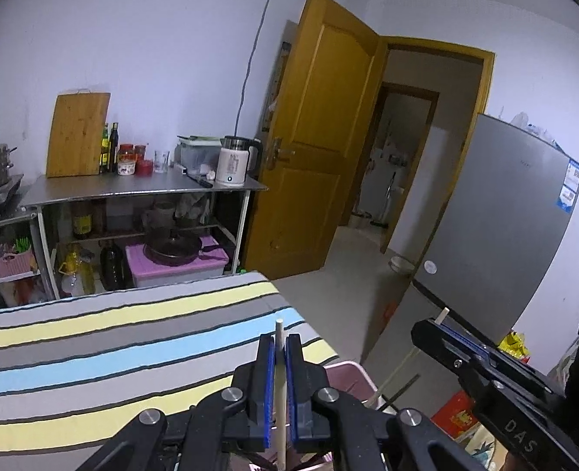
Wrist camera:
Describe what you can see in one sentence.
My black gripper is in front of a striped table with a pink and white utensil holder and chopsticks, with a metal counter of kitchen items, an open wooden door and a grey fridge behind.

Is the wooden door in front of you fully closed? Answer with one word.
No

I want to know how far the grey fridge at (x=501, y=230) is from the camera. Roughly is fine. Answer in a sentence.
That's 0.7 meters.

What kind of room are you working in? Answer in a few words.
A kitchen or dining area

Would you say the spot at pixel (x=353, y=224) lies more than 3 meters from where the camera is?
yes

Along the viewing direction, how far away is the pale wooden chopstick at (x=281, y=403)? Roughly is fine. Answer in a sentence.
Its depth is about 0.1 meters.

